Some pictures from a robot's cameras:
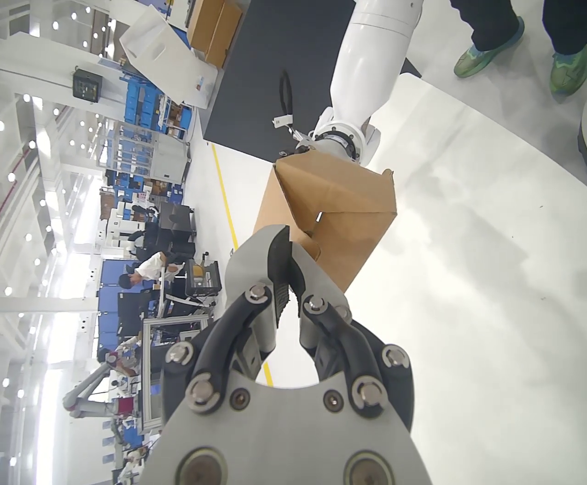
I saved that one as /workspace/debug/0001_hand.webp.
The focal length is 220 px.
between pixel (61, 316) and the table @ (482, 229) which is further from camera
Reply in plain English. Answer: Pixel (61, 316) is the more distant one.
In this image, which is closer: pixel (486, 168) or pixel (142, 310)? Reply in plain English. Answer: Closer: pixel (486, 168)
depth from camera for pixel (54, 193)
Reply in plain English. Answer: It's 5.14m away.
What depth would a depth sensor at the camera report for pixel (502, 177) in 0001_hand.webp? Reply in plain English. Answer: Looks like 0.34m.
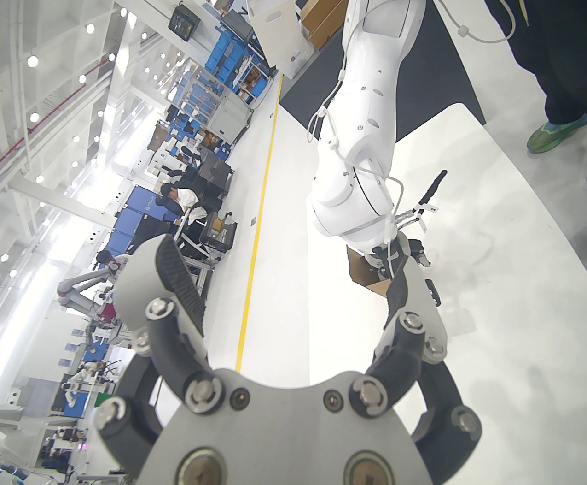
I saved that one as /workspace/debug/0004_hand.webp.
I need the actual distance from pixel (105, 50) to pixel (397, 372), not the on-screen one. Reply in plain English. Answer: Around 8.46m.
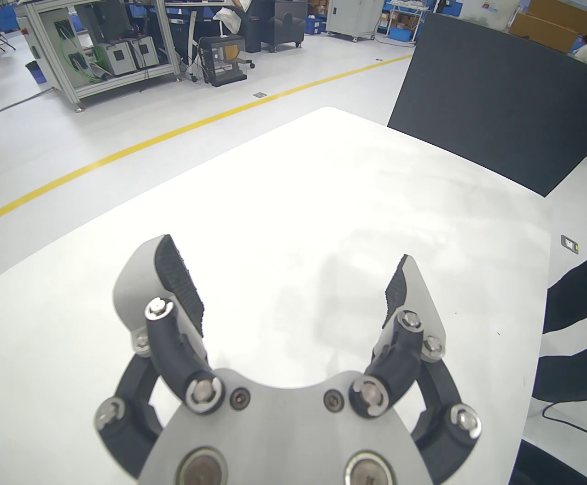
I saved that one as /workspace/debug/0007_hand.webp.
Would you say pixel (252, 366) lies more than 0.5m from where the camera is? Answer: No
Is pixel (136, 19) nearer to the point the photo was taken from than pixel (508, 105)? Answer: No
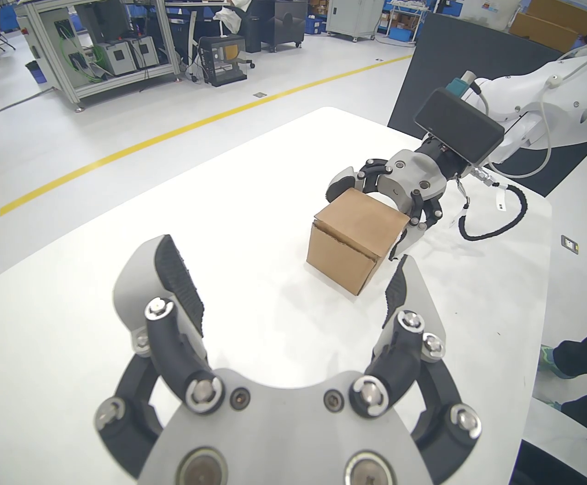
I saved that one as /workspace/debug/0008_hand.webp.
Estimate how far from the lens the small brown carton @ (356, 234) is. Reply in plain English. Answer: It's 0.23m away.
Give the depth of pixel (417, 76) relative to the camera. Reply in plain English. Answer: Somewhere near 0.90m.
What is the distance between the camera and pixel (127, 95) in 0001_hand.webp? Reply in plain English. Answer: 4.64m from the camera.
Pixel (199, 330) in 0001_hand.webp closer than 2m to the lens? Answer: No
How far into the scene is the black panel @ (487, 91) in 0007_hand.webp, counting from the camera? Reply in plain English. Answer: Looks like 0.77m.
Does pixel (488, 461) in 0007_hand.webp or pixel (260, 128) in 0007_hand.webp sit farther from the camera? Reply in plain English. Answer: That's pixel (260, 128) in 0007_hand.webp.
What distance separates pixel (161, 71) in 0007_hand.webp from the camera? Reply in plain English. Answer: Depth: 2.32m.
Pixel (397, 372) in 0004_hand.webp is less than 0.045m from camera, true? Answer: No
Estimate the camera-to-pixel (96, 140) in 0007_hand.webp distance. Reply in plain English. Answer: That's 1.66m.
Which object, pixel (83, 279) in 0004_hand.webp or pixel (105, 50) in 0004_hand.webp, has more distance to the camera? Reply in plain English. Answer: The more distant is pixel (105, 50) in 0004_hand.webp.
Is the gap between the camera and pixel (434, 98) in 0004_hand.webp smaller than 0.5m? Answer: No
